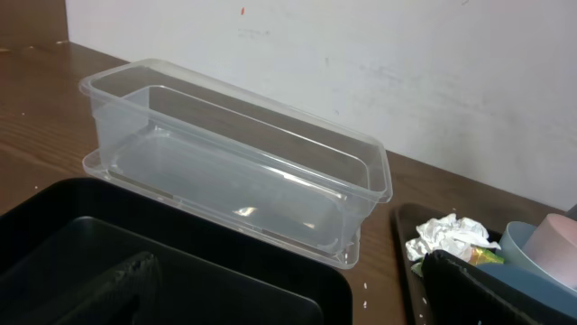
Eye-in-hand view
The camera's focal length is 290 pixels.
alignment move for the black tray at 237,281, in mm? -> Needs 48 millimetres to the left and 144 millimetres down to point at the black tray at 237,281.
Moving forward 90 millimetres along where it's aimed, does the hand stay short of the pink cup? (Y/N) -> Y
Whether the pink cup is to the gripper's right. (Y/N) -> Y
What's the approach-axis offset to the black tray at 237,281 from the fingertips, in mm? -> 123 millimetres or so.
